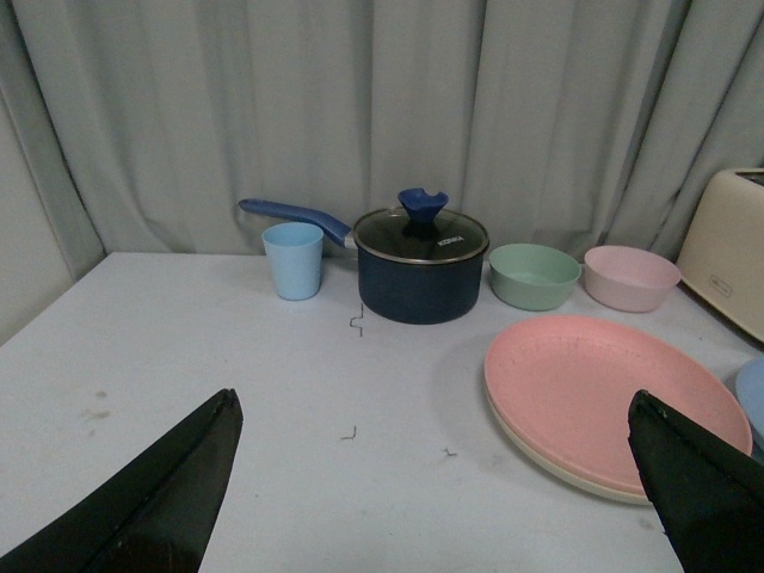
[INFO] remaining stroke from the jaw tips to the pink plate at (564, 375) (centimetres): 30.8
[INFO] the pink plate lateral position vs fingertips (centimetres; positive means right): +18.1
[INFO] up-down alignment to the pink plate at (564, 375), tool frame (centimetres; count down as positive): +25.2
